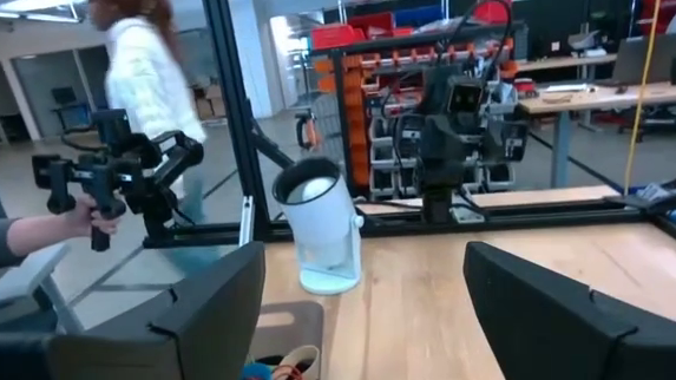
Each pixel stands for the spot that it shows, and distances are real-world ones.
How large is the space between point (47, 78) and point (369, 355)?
229.54 inches

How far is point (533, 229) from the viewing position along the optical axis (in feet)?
2.342

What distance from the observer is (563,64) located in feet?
13.043

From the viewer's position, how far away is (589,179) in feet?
8.894

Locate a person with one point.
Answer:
(140,83)

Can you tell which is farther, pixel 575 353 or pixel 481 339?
pixel 481 339

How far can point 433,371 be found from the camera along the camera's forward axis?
439 mm

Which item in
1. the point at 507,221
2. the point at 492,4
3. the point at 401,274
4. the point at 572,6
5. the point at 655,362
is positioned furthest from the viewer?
the point at 572,6

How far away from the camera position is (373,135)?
237.5 centimetres

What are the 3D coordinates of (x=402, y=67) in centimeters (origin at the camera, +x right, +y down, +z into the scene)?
(40.9, -77.5, 244.5)

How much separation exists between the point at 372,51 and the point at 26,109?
4.682 meters

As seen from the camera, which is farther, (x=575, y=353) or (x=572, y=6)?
(x=572, y=6)

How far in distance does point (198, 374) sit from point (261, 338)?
433 mm

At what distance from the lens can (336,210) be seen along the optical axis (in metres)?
0.552

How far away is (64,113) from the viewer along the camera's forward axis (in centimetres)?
483.0

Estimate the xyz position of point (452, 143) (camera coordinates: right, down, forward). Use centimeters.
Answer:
(14.8, -6.1, 50.3)

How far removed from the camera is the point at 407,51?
93.38 inches

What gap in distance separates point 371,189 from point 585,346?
2458 millimetres
